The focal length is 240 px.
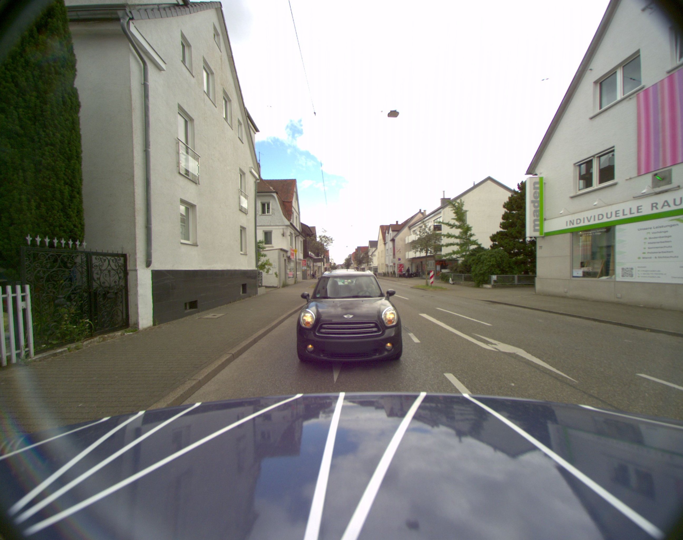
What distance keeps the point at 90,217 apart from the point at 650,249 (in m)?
16.8

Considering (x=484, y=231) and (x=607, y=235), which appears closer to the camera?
(x=607, y=235)

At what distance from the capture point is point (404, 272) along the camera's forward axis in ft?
138

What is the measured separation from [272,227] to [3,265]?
65.5 ft

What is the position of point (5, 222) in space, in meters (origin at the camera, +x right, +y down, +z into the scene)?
(-5.60, -0.83, 3.99)

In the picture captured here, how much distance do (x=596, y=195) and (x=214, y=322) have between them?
15.7 m

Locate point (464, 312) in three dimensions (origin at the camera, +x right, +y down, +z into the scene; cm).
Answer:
(471, 153, 931)

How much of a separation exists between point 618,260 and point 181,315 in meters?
15.8

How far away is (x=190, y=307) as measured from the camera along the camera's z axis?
8.17m

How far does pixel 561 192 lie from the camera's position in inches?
456

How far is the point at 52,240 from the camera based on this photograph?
435 cm

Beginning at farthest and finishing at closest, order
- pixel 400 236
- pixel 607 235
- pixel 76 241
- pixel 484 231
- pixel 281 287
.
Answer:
pixel 400 236 > pixel 484 231 > pixel 281 287 > pixel 607 235 > pixel 76 241

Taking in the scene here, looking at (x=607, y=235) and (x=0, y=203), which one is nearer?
(x=0, y=203)

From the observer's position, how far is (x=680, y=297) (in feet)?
24.8

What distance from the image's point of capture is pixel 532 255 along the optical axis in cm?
1727

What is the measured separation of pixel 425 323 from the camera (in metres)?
7.26

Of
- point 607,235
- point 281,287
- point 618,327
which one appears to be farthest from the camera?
point 281,287

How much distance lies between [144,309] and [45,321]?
5.52 ft

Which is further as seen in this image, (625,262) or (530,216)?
(530,216)

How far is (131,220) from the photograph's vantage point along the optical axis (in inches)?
224

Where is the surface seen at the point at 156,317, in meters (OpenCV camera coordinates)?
(-4.95, 1.20, 6.38)

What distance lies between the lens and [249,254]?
1326cm

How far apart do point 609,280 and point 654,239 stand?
245cm
